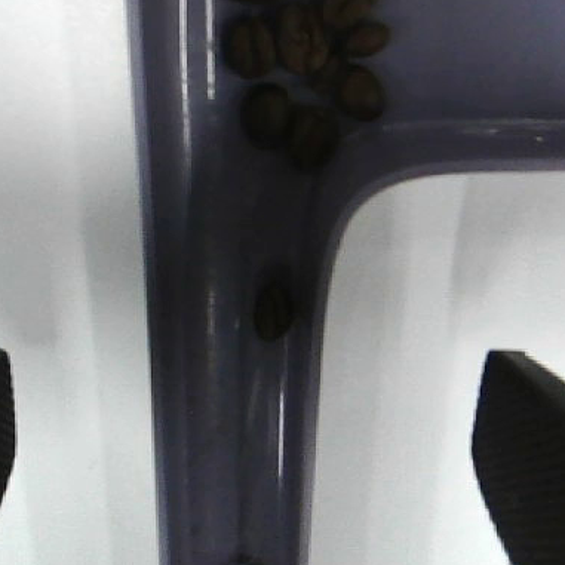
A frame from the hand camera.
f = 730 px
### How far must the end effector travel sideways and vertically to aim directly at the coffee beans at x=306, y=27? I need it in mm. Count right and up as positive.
[+12, +54]

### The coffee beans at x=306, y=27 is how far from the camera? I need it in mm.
150

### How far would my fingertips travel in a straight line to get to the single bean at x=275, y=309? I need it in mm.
53

